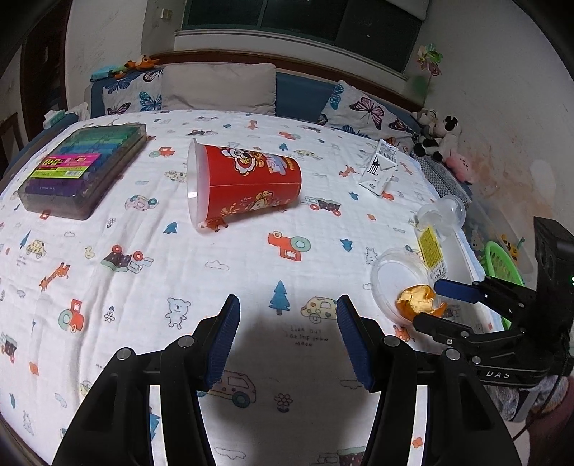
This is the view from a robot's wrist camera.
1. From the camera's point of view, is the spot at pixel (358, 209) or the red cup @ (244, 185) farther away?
the spot at pixel (358, 209)
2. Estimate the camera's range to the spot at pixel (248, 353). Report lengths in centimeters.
15cm
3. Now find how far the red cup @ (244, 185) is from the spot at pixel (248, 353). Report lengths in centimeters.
14cm
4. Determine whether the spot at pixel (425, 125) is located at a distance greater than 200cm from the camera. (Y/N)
N
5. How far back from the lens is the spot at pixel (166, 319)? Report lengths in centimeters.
15cm
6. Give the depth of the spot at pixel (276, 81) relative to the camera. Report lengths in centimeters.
93cm
